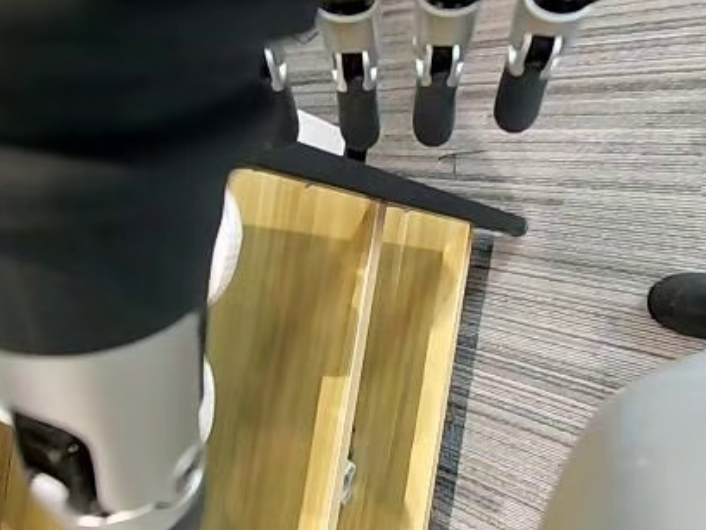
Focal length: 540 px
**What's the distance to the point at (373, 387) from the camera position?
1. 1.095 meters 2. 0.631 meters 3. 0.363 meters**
2

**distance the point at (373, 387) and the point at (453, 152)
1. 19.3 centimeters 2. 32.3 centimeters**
2

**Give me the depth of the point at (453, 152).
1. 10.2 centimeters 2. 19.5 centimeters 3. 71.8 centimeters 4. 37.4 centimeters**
3

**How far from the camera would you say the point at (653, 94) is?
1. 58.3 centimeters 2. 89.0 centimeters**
1

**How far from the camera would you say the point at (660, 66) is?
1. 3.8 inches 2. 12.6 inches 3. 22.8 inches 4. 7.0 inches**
3

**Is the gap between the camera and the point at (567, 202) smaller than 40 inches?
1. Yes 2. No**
1

